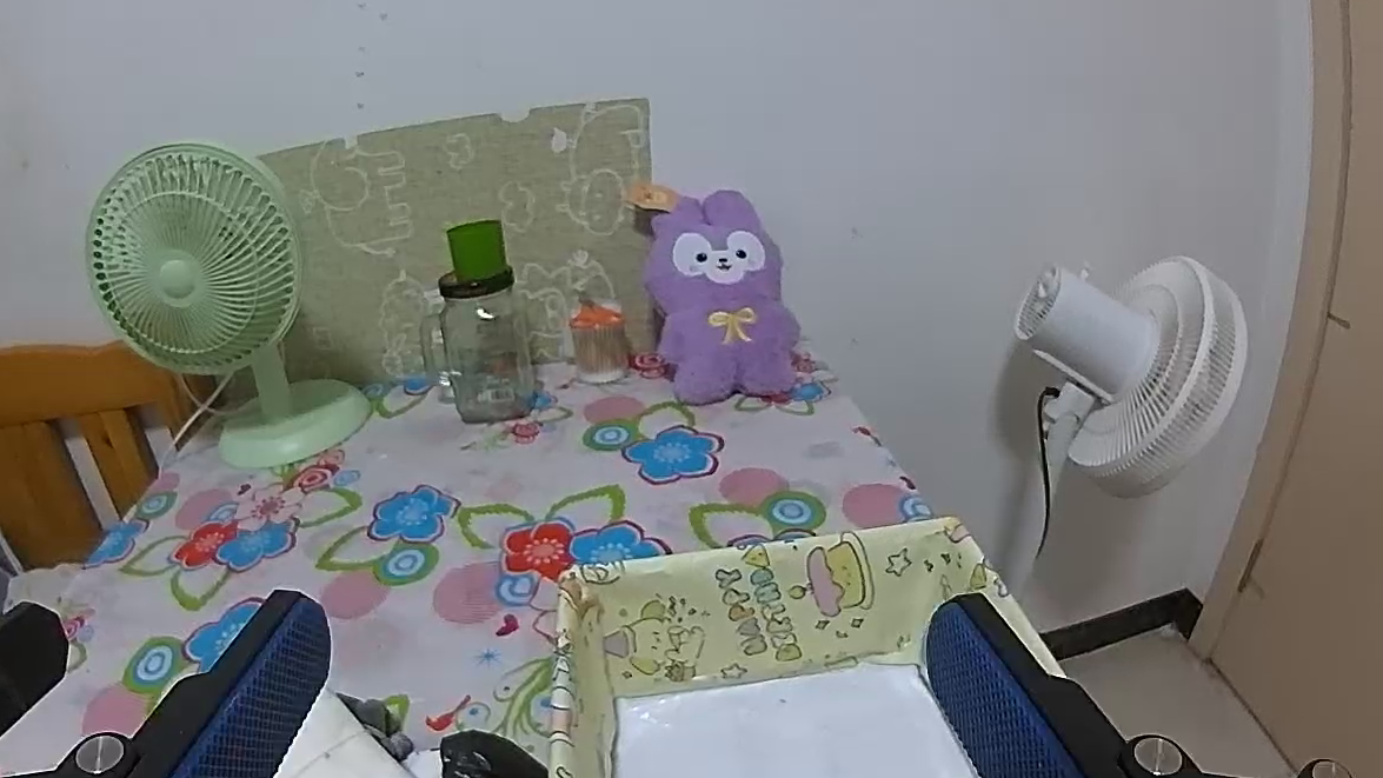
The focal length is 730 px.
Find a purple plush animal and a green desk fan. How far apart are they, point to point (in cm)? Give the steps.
Purple plush animal: pixel (713, 273), depth ~ 68.4 cm
Green desk fan: pixel (191, 231), depth ~ 51.2 cm
Gap in the image plane ~ 44.3 cm
Depth gap = 68.4 - 51.2 = 17.2 cm
Total distance = sqrt(gap in the image plane**2 + depth gap**2) = sqrt(44.3**2 + 17.2**2) = 47.5 cm
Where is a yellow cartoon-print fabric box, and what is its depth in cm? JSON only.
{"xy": [733, 613], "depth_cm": 33.1}
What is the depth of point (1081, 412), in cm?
71.1
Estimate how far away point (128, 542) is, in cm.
53.5
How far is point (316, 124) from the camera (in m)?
0.694
